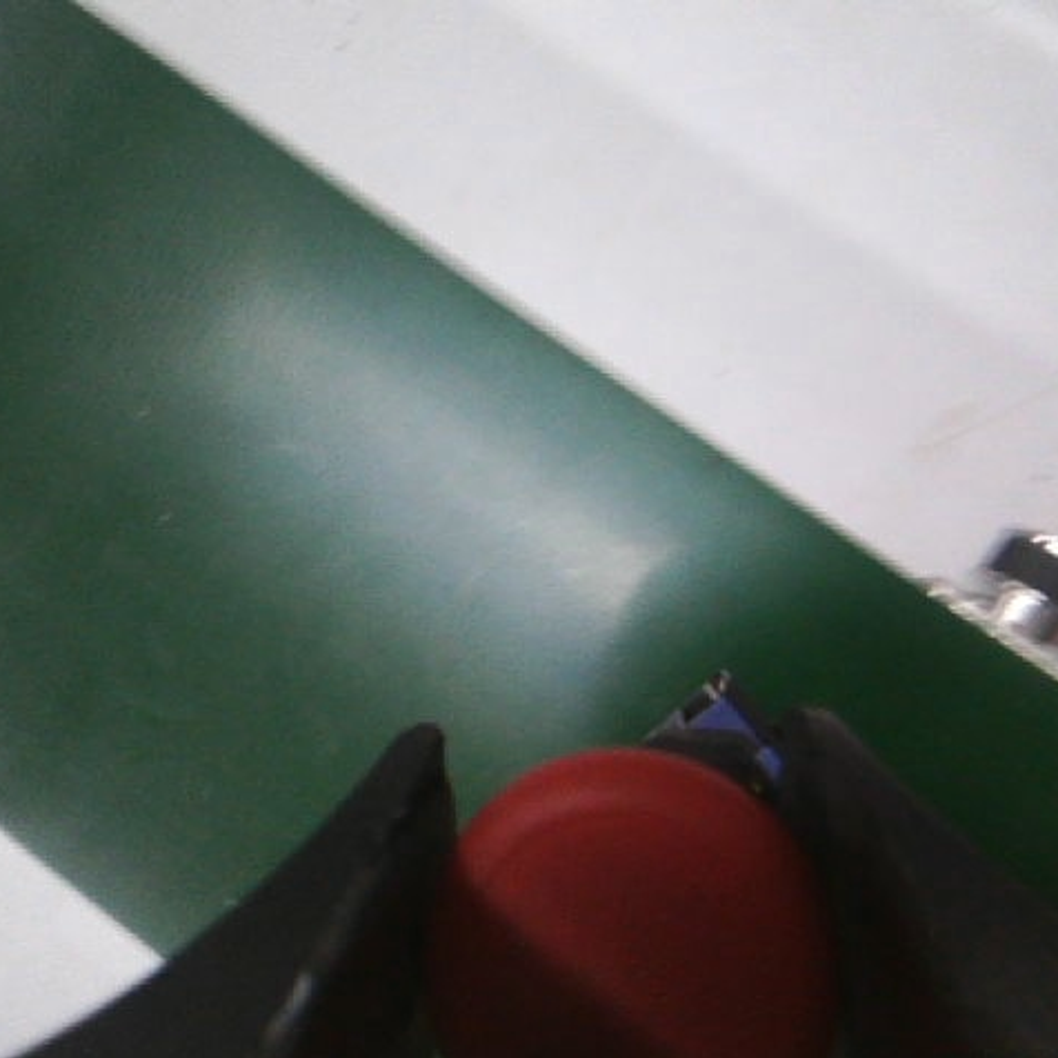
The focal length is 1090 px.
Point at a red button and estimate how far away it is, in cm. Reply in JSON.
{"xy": [636, 912], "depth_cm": 8.9}
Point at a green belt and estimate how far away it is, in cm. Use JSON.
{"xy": [305, 512], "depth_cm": 23.1}
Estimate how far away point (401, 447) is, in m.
0.230
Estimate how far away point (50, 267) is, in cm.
24.2
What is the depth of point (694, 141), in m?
0.306
